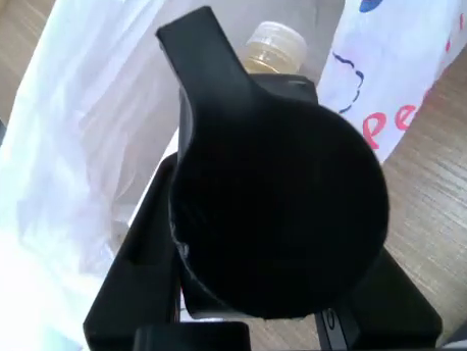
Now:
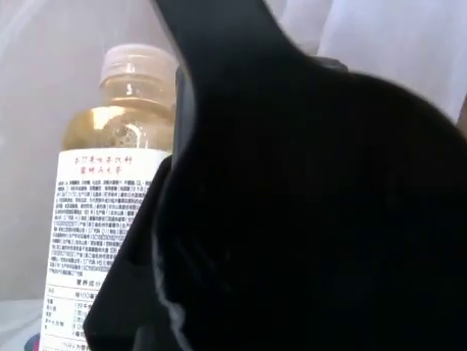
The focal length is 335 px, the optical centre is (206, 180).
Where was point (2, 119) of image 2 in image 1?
[152, 78]
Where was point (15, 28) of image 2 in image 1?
[165, 14]
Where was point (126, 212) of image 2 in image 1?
hidden
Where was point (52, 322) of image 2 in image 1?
hidden
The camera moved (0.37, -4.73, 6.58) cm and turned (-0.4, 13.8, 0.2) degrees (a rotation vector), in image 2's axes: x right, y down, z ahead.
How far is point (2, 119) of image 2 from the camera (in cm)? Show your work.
In image 1: (152, 78)
Lens distortion: small
Corrected for the turn = (152, 78) rotated by (0.4, -13.8, -0.2) degrees = (63, 68)
Parallax in x = 63 - 2 = 61 px
Pixels from centre = 63 - 206 = -143 px
Depth = (focal length * move right - pixels from centre * move ahead) / parallax = (335 * 0.37 - (-143) * 6.58) / 61 = (123.95 - (-940.94)) / 61 = 1064.89 / 61 = 17.5 cm
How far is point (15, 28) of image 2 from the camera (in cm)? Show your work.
In image 1: (165, 14)
Lens distortion: small
Corrected for the turn = (165, 14) rotated by (0.4, -13.8, -0.2) degrees = (78, 1)
Parallax in x = 78 - 15 = 63 px
Pixels from centre = 78 - 206 = -128 px
Depth = (focal length * move right - pixels from centre * move ahead) / parallax = (335 * 0.37 - (-128) * 6.58) / 63 = (123.95 - (-842.24)) / 63 = 966.19 / 63 = 15.3 cm
